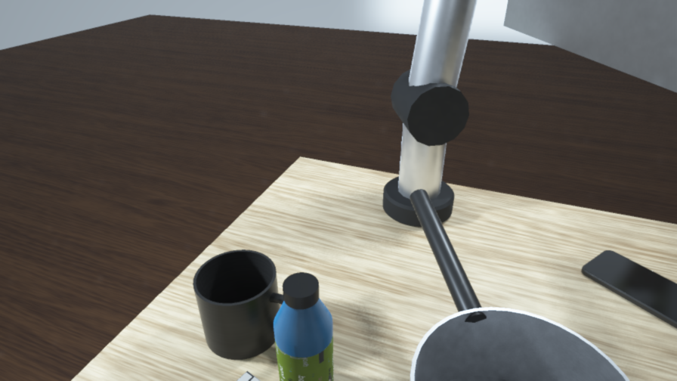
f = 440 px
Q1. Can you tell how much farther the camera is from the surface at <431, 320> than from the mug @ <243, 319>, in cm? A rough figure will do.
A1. 7 cm

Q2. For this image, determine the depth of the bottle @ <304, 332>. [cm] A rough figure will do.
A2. 36 cm

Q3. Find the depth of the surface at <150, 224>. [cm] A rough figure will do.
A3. 179 cm

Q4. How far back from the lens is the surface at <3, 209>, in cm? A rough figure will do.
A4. 189 cm

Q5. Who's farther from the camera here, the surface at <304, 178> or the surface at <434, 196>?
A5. the surface at <304, 178>

